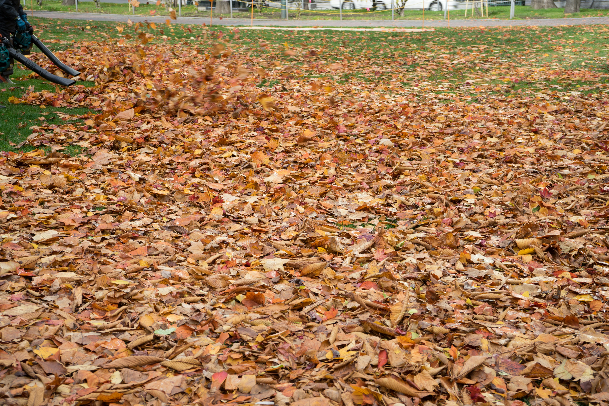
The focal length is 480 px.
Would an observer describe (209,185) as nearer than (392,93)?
Yes

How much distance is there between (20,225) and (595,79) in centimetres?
1083

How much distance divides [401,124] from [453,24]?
51.7 feet

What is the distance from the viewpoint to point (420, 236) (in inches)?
158

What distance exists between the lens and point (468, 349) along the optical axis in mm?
2691

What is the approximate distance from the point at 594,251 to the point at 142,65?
7.65 meters

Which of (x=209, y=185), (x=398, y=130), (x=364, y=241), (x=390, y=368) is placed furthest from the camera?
(x=398, y=130)

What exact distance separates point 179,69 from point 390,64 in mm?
5216

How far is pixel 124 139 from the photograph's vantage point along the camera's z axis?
6.04 meters

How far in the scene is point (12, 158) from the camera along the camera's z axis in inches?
208

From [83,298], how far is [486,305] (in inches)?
101

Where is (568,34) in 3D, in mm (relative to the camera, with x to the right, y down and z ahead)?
(8603, -5480, 15719)

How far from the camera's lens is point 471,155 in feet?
19.5

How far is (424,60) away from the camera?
1227 centimetres

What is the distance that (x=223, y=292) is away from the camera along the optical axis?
125 inches

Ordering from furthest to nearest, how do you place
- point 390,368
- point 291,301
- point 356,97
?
point 356,97 > point 291,301 > point 390,368

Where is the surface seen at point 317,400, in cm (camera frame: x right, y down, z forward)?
(6, 94, 231)

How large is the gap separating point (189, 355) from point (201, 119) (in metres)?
4.98

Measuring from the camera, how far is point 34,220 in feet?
13.1

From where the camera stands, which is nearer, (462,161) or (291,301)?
(291,301)

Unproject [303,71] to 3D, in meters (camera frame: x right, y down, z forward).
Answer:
(-0.02, -3.02, 11.06)

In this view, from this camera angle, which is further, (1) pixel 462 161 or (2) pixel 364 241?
(1) pixel 462 161

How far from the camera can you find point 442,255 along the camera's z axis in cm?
375
